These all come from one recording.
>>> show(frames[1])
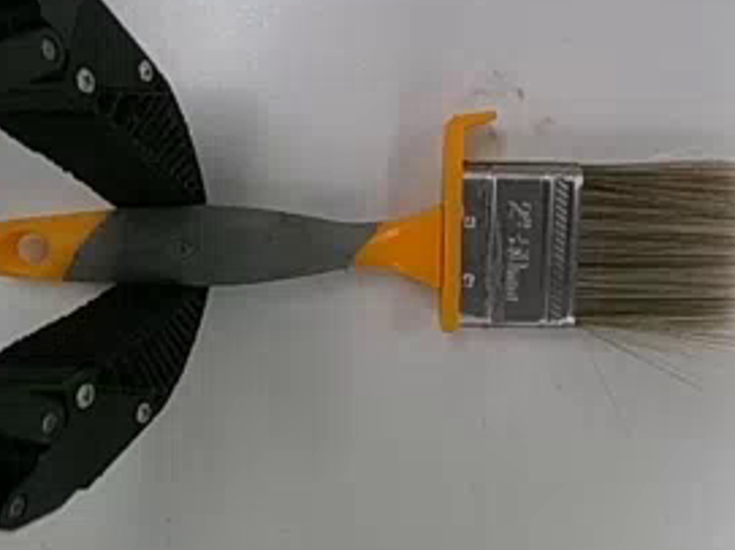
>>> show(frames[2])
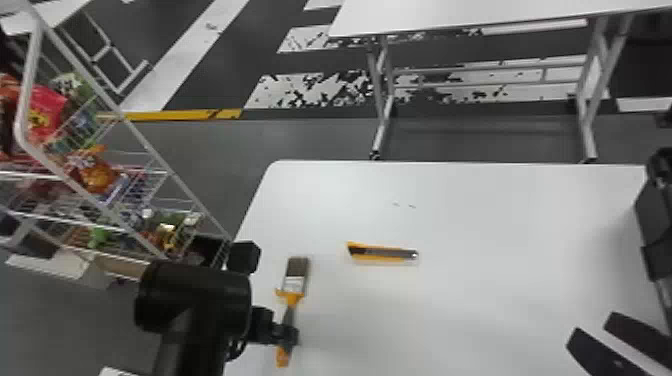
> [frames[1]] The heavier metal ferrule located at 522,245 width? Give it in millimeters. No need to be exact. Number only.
32
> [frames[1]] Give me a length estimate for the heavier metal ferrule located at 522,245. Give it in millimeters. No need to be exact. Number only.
47
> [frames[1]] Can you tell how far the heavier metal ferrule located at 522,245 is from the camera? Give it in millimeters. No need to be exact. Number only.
170
